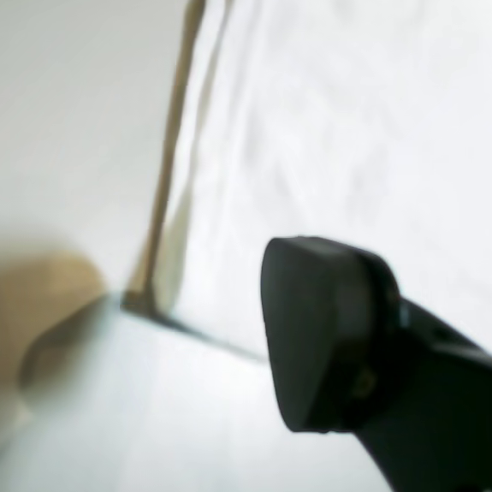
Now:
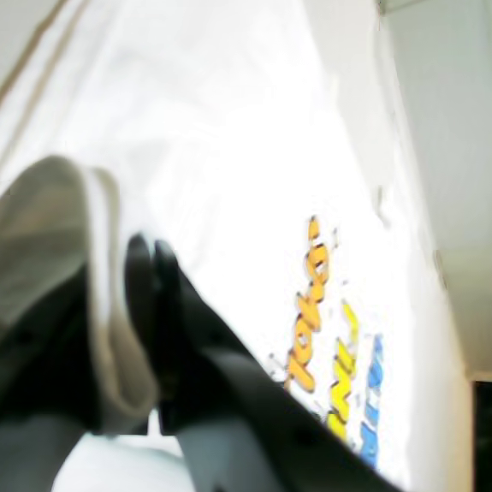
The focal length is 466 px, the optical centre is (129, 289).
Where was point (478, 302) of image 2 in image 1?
out of view
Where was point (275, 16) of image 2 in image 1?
out of view
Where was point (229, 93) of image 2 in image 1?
out of view
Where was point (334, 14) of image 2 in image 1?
out of view
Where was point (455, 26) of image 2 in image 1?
out of view
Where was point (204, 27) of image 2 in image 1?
out of view
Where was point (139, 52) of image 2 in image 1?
out of view
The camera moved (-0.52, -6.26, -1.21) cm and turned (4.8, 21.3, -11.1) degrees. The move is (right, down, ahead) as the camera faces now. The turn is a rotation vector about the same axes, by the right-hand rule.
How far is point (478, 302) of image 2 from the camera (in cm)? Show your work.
Same point in image 1: out of view, so can't triangulate
Depth ≈ 90.8 cm
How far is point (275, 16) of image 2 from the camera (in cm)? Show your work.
Same point in image 1: out of view, so can't triangulate
Depth ≈ 31.4 cm
